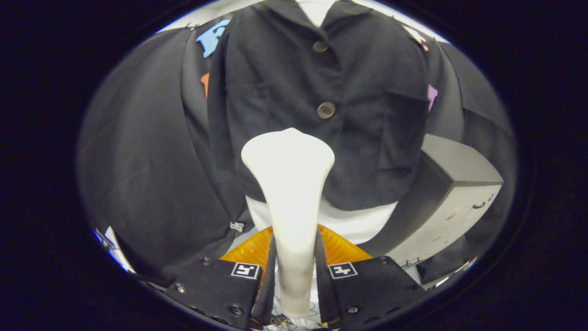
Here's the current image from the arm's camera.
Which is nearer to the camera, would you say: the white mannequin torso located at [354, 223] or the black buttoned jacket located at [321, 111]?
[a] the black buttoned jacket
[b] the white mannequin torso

a

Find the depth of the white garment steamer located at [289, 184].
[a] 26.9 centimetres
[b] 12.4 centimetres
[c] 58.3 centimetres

b

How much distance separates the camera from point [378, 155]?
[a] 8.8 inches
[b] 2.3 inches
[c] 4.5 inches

a

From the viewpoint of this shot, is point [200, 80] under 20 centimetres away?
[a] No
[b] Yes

a

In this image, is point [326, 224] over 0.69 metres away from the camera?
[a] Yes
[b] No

b

